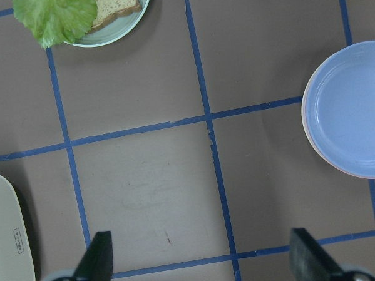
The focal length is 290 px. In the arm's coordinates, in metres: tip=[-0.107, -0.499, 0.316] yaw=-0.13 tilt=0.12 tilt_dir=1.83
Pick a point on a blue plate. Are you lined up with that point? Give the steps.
Blue plate: pixel (344, 109)
Going straight down, the gripper lands at: (194, 166)
Gap right in the image ≈ 0.240 m
Gap up in the image ≈ 0.089 m
Image right, in the arm's axes = (cos(yaw), sin(yaw)) = (cos(-0.13), sin(-0.13)) = (0.992, -0.130)
Image up, in the arm's axes = (-sin(yaw), cos(yaw)) = (0.130, 0.992)
Move = gap right * image right + gap up * image up = 0.240 * (0.992, -0.130) + 0.089 * (0.130, 0.992) = (0.250, 0.057) m
Goal = tip + move = (-0.107, -0.499) + (0.250, 0.057) = (0.143, -0.442) m
Length of the move = sqrt(0.250^2 + 0.057^2) = 0.256 m
Lined up (within 0.02 m)? 0.256 >= 0.02, so no
